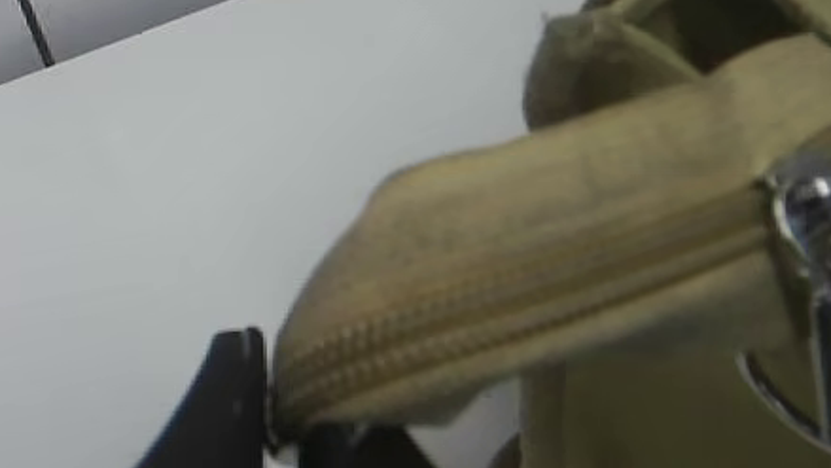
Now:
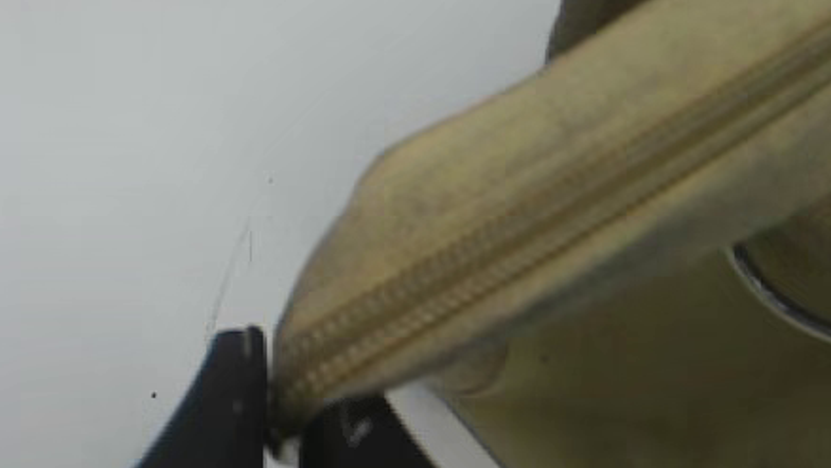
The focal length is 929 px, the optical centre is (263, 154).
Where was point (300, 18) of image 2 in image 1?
[317, 114]
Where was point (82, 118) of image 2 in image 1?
[114, 239]
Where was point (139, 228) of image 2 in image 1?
[177, 347]
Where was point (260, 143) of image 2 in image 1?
[289, 247]
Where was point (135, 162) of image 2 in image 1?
[168, 278]
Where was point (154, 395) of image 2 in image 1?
out of view
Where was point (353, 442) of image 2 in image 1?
on the gripper
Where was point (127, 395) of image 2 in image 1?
out of view
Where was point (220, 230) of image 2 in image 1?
hidden
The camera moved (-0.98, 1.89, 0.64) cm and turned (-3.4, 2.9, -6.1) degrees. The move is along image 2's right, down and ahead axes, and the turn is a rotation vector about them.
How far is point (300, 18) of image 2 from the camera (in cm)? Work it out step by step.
Match in image 1: (317, 114)
Lens distortion: small
With the camera's turn undone = (317, 114) rotated by (3.4, -2.9, 6.1) degrees = (277, 62)
Disparity in y = 62 - 18 = 44 px
Pixels from centre = 62 - 154 = -92 px
Depth = (focal length · move down - pixels from centre · move ahead) / disparity = (929 · 1.89 - (-92) · 0.64) / 44 = (1755.81 - (-58.88)) / 44 = 1814.69 / 44 = 41.2 cm
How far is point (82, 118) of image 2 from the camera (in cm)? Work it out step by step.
Match in image 1: (114, 239)
Lens distortion: small
With the camera's turn undone = (114, 239) rotated by (3.4, -2.9, 6.1) degrees = (61, 165)
Disparity in y = 165 - 118 = 47 px
Pixels from centre = 165 - 154 = 11 px
Depth = (focal length · move down - pixels from centre · move ahead) / disparity = (929 · 1.89 - 11 · 0.64) / 47 = (1755.81 - 7.04) / 47 = 1748.77 / 47 = 37.2 cm
